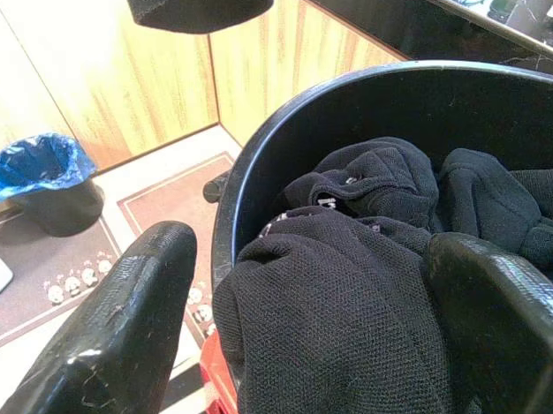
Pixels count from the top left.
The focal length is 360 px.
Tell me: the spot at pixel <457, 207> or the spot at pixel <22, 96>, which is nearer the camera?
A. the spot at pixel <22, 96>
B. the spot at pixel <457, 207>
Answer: B
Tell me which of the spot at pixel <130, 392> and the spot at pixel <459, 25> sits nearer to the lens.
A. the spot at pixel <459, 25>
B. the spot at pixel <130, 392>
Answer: B
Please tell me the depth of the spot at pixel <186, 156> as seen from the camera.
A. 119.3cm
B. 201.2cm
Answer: A
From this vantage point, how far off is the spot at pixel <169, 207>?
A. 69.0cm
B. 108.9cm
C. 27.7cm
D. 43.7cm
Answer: B
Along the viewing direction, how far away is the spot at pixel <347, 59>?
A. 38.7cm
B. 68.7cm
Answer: B
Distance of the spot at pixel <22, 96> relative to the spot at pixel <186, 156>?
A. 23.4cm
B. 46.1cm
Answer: B
